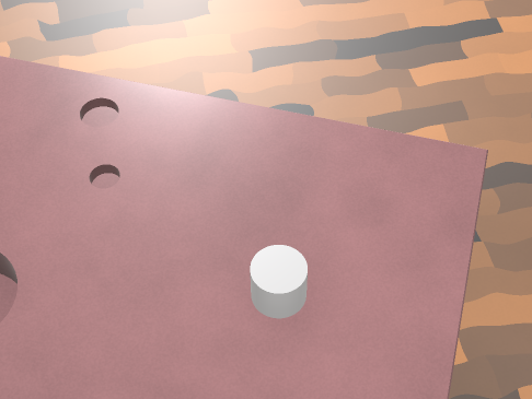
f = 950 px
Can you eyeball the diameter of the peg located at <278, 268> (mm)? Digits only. 17
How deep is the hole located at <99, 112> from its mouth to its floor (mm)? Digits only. 5
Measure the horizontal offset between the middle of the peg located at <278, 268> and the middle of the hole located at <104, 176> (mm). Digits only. 75
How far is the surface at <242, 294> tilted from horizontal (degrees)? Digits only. 0
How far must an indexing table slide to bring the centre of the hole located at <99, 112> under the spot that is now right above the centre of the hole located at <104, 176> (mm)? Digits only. 29
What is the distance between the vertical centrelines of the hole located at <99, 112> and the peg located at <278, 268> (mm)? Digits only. 99
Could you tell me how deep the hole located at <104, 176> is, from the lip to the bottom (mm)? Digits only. 5
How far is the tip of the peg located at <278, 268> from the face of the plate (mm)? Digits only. 15
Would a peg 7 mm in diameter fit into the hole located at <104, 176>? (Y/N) Y
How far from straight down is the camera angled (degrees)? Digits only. 36
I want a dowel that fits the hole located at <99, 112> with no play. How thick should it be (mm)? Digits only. 14
